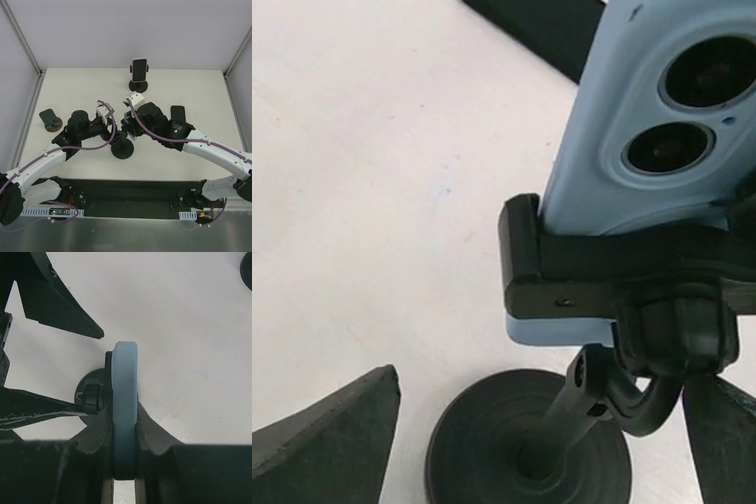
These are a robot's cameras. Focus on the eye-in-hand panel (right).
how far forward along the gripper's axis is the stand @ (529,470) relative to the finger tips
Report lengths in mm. 42 mm
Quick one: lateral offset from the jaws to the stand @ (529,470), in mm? 7 mm left
